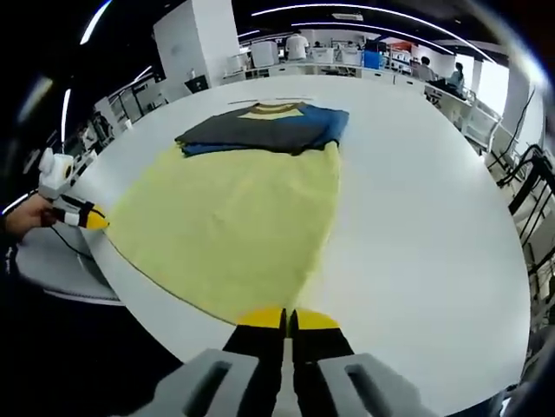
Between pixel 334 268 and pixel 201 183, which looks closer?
pixel 334 268

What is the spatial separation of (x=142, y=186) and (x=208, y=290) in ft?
0.865

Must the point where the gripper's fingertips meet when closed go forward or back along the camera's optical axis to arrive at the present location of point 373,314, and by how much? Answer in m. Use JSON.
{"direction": "back", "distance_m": 0.021}

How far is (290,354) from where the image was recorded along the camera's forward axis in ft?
0.318

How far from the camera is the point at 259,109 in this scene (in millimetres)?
373

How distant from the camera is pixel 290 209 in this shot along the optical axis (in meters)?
0.174

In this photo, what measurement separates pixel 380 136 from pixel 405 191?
0.137 m

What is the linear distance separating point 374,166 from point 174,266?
0.821 ft

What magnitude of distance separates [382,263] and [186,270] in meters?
0.168

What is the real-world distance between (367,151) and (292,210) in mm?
148

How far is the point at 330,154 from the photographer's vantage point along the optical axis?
0.219 meters

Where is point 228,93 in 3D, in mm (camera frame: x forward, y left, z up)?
(656, 264, 596)

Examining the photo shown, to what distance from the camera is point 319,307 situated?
11.6 centimetres

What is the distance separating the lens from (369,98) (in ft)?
1.353

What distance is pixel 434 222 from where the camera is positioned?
0.143 metres

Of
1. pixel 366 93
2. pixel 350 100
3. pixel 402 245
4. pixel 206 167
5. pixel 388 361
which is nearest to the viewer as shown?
pixel 388 361

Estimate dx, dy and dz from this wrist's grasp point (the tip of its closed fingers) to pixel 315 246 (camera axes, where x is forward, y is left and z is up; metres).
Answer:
(0.018, -0.012, 0.037)

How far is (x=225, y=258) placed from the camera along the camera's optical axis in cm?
14.9

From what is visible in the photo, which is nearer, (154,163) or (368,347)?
(368,347)

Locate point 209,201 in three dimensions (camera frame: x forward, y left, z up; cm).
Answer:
(19.7, 8.8, 2.5)

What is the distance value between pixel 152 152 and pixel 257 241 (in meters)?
0.428

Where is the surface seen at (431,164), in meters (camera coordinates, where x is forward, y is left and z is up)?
(0.199, -0.217, 0.087)

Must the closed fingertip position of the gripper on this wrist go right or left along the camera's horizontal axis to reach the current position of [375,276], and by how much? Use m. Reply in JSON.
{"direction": "right", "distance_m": 0.057}

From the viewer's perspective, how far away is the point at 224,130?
318 millimetres

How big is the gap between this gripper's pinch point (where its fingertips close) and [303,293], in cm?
0.7

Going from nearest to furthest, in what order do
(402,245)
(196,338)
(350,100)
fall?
1. (196,338)
2. (402,245)
3. (350,100)

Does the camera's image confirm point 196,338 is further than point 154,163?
No
